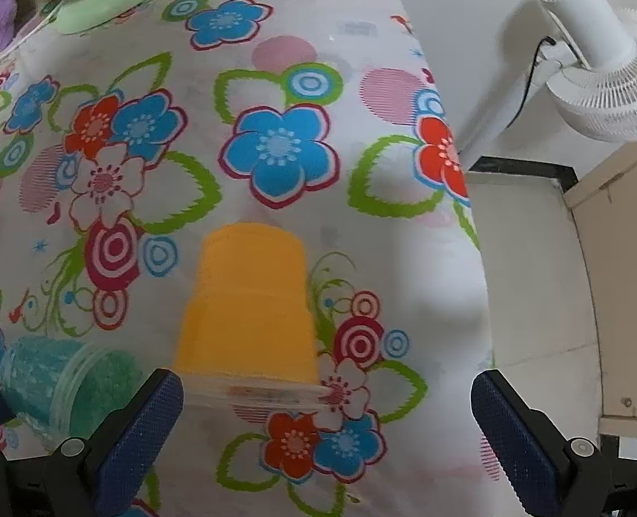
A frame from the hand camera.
Prompt: Give me the depth of point (x=124, y=128). Report lengths in inches. Use a full sentence.
Response: The depth of point (x=124, y=128) is 9.0 inches.

Prompt: Guess how far point (x=132, y=81) is from the lens. Report lengths in inches. Use a full sentence.
Response: From the viewpoint of this photo, point (x=132, y=81) is 9.7 inches away.

Prompt: How far is point (x=189, y=219) from me, looking through this camera (inches)? Use a full sentence.
Response: From the viewpoint of this photo, point (x=189, y=219) is 8.2 inches away.

Prompt: In terms of distance to the camera, which is greater: point (x=477, y=27) or point (x=370, y=409)? Use a full sentence.
Response: Ranking point (x=477, y=27) and point (x=370, y=409) by depth, the farther comes out as point (x=477, y=27).

Prompt: Point (x=218, y=51) — depth (inches)? Use a full sentence.
Response: The image puts point (x=218, y=51) at a depth of 10.0 inches.

Prompt: Give the depth of point (x=570, y=23) relative to the camera. Report lengths in inches. Use a full sentence.
Response: In camera coordinates, point (x=570, y=23) has a depth of 11.9 inches.

